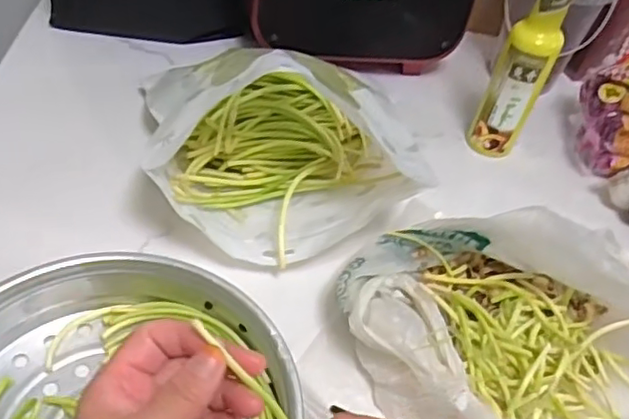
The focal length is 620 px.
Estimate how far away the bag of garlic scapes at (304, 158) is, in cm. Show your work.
Edges: (142, 166), (428, 166)
Physical size ≈ 26.2 cm
Apparent size = 428 - 142 = 286 px
Depth = focal length × physical size / apparent size = 620 × 26.2 / 286 = 56.8 cm
